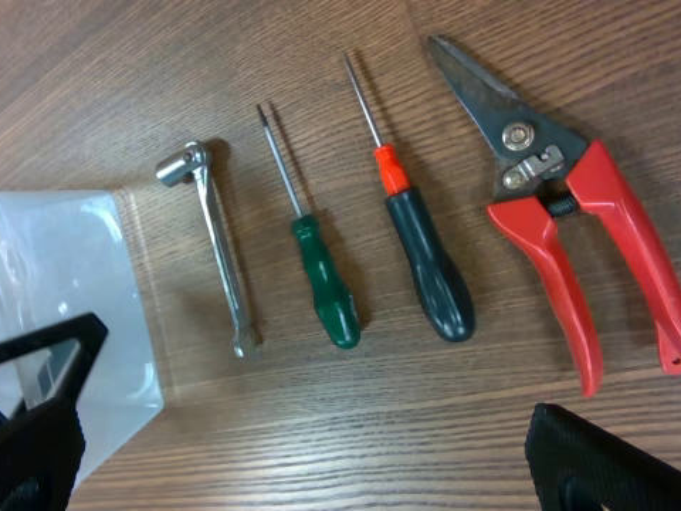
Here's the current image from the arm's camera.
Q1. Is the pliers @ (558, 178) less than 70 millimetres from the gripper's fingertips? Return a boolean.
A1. False

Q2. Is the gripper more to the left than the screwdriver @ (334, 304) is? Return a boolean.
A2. True

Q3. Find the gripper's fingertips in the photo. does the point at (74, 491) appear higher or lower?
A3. Lower.

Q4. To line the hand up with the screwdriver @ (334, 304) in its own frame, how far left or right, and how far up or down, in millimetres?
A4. Right: 15 millimetres, down: 52 millimetres.

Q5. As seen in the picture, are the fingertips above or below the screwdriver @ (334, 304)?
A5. Below.

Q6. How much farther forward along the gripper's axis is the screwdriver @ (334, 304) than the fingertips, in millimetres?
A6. About 135 millimetres.

